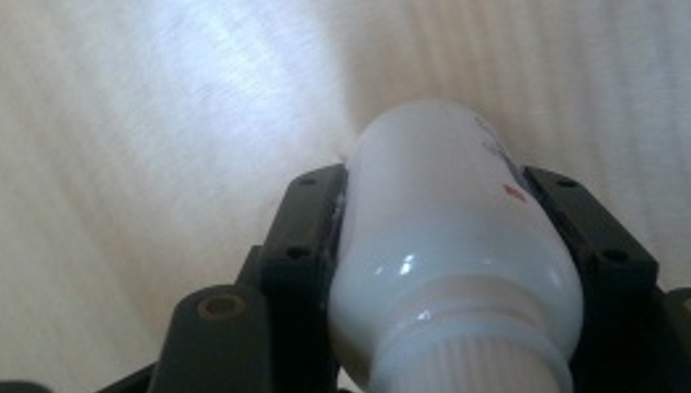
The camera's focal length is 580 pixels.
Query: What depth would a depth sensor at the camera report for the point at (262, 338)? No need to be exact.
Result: About 7 cm.
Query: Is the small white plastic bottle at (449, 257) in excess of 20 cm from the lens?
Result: Nope.
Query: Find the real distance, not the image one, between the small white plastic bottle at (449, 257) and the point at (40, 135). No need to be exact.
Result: About 11 cm.
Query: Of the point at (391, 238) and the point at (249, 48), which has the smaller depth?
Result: The point at (391, 238).
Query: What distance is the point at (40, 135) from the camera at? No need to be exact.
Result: About 13 cm.
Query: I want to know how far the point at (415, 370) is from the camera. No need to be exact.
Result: About 6 cm.
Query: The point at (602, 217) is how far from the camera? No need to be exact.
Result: About 8 cm.
